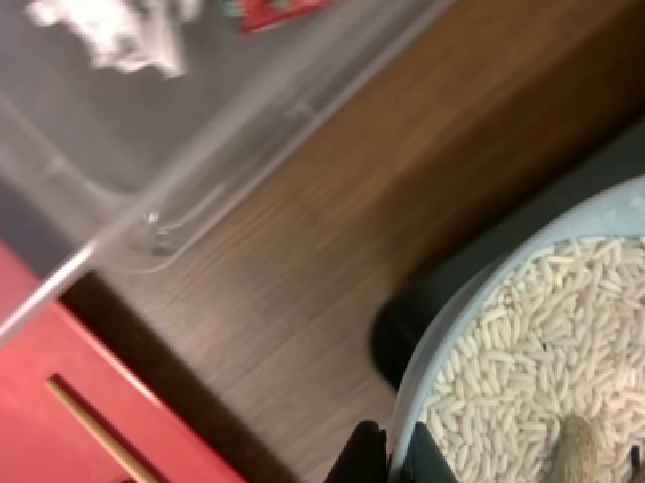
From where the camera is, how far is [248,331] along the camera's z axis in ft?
0.876

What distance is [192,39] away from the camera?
0.232 meters

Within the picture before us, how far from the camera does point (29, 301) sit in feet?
0.897

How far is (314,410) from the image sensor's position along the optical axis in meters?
0.272

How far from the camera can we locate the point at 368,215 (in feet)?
0.793

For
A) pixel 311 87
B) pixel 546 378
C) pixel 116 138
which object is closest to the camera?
pixel 546 378

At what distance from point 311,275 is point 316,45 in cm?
10.4

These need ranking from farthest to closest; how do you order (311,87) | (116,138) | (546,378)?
(116,138) > (311,87) > (546,378)

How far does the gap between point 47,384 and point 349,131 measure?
206mm

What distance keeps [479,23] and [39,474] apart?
0.328 meters

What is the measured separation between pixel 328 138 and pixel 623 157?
5.13 inches

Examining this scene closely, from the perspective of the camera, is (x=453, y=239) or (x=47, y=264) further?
(x=47, y=264)

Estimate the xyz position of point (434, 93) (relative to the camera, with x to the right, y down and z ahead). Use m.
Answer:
(0.049, -0.065, 0.223)

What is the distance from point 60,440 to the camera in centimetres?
29.9

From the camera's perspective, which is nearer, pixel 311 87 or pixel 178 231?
pixel 311 87

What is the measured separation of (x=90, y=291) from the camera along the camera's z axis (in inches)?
10.85

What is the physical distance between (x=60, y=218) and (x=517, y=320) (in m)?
0.216

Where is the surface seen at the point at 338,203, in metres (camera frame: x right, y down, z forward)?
(0.008, -0.017, 0.243)

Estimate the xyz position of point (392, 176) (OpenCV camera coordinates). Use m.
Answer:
(0.033, -0.029, 0.236)

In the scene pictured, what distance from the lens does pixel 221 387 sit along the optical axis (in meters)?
0.278

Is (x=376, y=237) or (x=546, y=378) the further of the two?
(x=376, y=237)

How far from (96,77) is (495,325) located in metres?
0.205

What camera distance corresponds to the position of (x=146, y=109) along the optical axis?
0.244 metres
